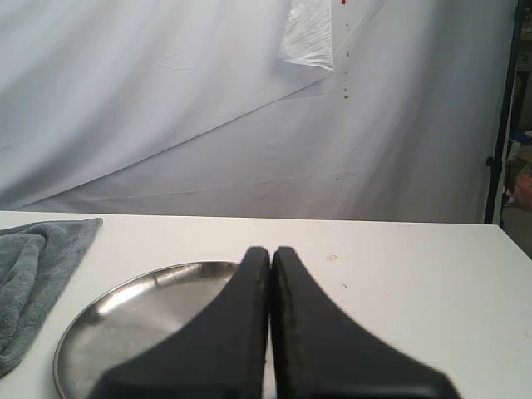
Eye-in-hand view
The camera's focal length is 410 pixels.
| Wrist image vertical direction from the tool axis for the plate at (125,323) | Down. |
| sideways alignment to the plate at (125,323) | 154 mm to the left. |
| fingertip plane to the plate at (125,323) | 275 mm. |
